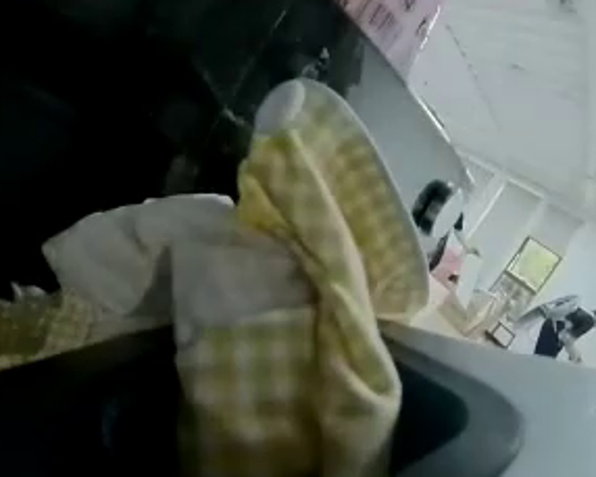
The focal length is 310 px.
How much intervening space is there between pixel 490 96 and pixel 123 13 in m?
4.587

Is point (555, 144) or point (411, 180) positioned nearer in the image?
point (411, 180)

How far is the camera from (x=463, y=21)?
95.00 inches

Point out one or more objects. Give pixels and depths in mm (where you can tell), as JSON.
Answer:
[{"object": "cloth", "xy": [307, 298]}, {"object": "dark machine", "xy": [19, 32], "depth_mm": 85}]

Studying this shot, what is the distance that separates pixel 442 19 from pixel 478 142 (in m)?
3.223

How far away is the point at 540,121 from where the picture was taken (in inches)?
125.62

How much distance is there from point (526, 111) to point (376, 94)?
432.6 cm

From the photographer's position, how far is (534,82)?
8.443ft

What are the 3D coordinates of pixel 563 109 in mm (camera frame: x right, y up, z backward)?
(2868, 1212, -2624)

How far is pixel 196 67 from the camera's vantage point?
0.440 ft

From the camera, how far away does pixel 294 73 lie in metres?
0.164

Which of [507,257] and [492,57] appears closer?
[492,57]

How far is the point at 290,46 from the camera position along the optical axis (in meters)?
0.153

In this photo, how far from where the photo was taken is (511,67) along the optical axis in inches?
103.05

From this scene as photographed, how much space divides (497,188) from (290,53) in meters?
6.269

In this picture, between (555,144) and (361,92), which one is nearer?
(361,92)

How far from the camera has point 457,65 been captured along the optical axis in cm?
330.3

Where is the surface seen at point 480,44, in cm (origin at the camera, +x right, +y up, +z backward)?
(194.5, 190.0, -261.3)
